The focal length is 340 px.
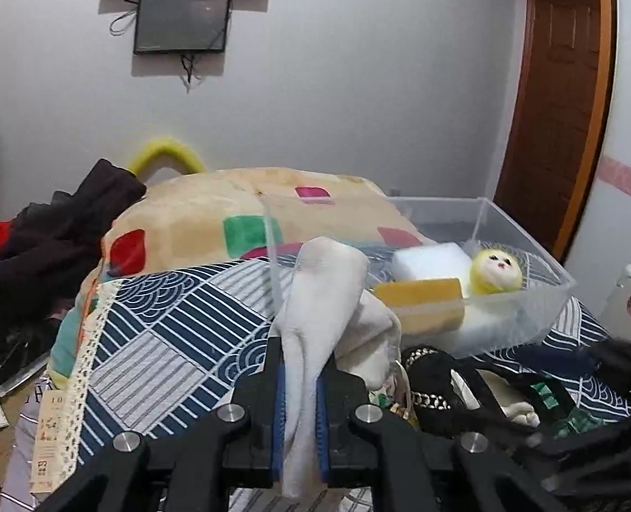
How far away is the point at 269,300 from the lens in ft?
1.016

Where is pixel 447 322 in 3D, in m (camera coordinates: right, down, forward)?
(0.093, 0.046, 0.223)

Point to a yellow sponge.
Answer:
(423, 300)

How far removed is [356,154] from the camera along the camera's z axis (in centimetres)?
178.6

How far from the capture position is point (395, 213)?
1.143ft

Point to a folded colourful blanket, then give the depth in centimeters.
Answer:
(246, 214), 63.4 centimeters

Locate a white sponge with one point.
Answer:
(434, 261)

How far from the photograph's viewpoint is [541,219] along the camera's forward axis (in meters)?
1.844

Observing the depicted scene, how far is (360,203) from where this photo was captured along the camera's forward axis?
1.101ft

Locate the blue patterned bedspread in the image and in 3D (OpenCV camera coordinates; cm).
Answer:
(168, 347), at (-11.7, 7.3, 24.8)

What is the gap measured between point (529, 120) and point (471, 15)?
0.780 meters

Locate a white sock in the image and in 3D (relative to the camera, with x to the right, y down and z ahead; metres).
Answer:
[329, 303], at (0.005, 0.016, 0.117)

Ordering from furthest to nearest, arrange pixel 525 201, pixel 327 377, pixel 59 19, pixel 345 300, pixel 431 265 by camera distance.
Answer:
1. pixel 525 201
2. pixel 59 19
3. pixel 431 265
4. pixel 345 300
5. pixel 327 377

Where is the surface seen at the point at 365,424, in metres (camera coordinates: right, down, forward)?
(0.012, 0.040, 0.074)

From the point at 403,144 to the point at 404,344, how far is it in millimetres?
1833

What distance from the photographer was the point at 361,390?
0.090 m

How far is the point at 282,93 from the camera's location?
4.859ft

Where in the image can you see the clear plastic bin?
(518, 231)

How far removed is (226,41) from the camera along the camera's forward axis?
4.138ft

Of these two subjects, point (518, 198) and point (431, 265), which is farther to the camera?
point (518, 198)

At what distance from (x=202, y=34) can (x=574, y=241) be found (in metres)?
1.784

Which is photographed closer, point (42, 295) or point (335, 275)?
point (335, 275)

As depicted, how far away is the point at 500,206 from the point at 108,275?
2406mm
